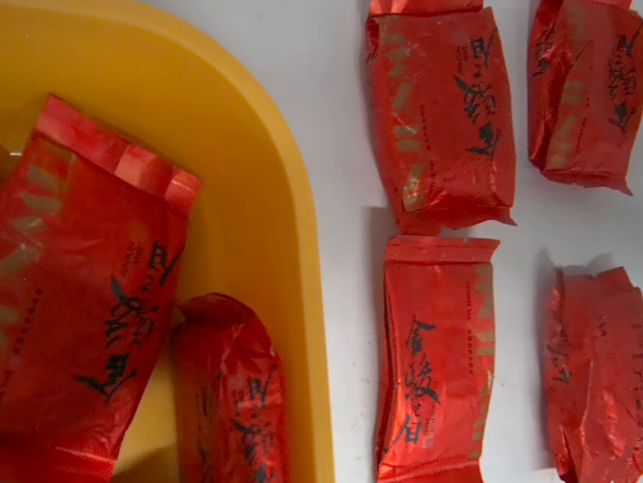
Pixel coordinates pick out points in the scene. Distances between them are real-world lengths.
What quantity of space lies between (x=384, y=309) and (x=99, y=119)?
123 millimetres

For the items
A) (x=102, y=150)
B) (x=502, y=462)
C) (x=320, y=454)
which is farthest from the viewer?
(x=502, y=462)

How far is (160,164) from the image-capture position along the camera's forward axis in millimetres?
140

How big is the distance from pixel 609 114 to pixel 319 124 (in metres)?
0.149

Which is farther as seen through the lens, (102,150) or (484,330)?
(484,330)

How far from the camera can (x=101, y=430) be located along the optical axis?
116 mm

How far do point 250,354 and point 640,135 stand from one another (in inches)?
10.71

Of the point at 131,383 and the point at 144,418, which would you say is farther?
the point at 144,418

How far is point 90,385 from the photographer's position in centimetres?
11.4

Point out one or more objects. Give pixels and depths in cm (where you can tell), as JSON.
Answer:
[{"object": "edge-on tea bag", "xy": [235, 403], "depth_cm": 10.3}, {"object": "table", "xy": [504, 347]}, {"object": "box", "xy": [214, 81], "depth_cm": 10.8}]

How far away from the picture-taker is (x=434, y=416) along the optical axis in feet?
0.607

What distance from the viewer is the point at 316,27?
19.8 centimetres

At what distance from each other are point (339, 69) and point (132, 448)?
16.6 cm

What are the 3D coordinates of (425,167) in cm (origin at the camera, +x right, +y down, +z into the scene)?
(4.0, -2.7, 18.7)

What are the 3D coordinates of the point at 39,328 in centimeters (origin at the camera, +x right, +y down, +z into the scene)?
(-7.6, 2.2, 10.7)

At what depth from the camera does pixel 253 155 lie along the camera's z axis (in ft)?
0.387

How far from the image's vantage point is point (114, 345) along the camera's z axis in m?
0.120

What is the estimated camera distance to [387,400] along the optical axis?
0.183m
